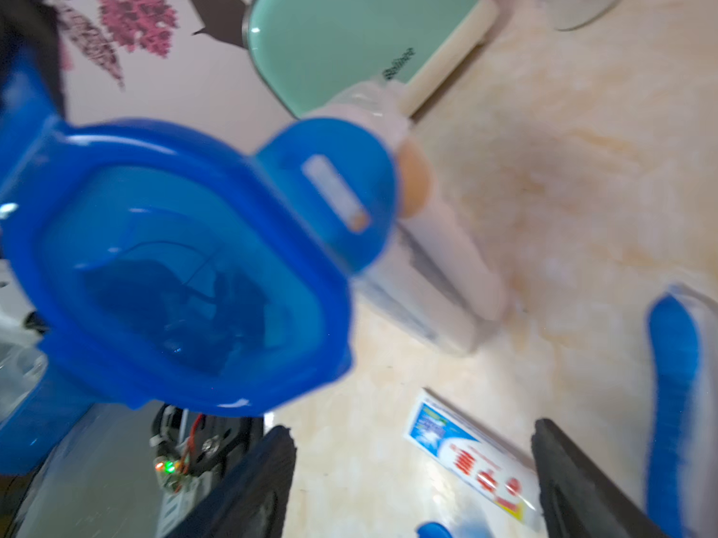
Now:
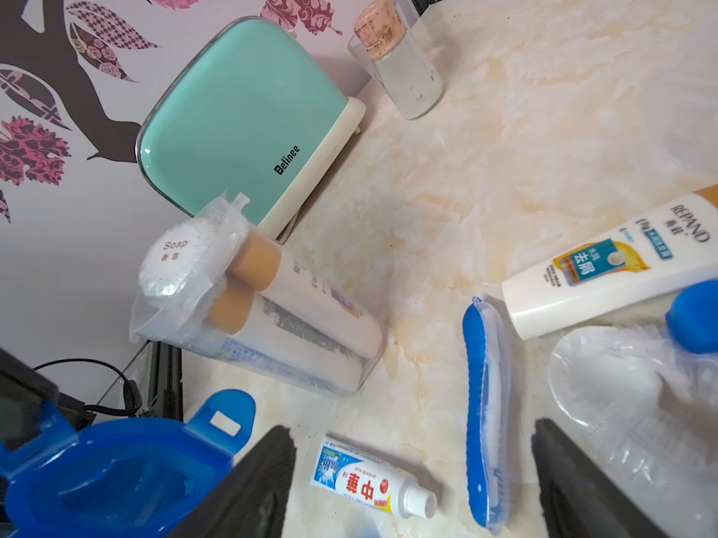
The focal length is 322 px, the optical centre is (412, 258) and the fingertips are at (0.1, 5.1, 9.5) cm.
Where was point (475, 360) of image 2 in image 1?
[671, 375]
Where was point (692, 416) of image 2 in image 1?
out of view
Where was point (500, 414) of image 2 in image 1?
[712, 464]
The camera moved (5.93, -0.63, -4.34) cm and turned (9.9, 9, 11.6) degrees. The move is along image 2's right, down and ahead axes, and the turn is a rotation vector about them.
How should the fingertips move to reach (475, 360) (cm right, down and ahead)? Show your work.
Same point in image 1: (671, 375)
Lens distortion: small
With the camera's turn undone = (671, 375) rotated by (-9.9, -9, -11.6) degrees = (631, 376)
Disparity in x = 631 − 475 = 156 px
Pixels from centre = 631 − 412 = 219 px
Depth = (focal length × move right − pixels from centre × move ahead) / disparity = (322 × 5.93 − 219 × (-4.34)) / 156 = (1909.46 − (-950.46)) / 156 = 2859.92 / 156 = 18.3 cm
Right of the camera ≈ 3.6 cm
Down from the camera ≈ 5.4 cm
Offset = (right, down, depth) − fingertips = (3.6, 5.4, 18.3) − (0.1, 5.1, 9.5) = (3.5, 0.3, 8.8) cm
Would closing now pinch that exact spot? no
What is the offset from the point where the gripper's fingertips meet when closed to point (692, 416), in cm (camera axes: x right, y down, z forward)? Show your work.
Same point in image 1: out of view, so can't triangulate
Depth ≈ 12.4 cm
Right of the camera ≈ 10.9 cm
Down from the camera ≈ 5.7 cm
Offset = (right, down, depth) − fingertips = (10.9, 5.7, 12.4) − (0.1, 5.1, 9.5) = (10.8, 0.6, 2.9) cm
Would closing now pinch that exact spot? no
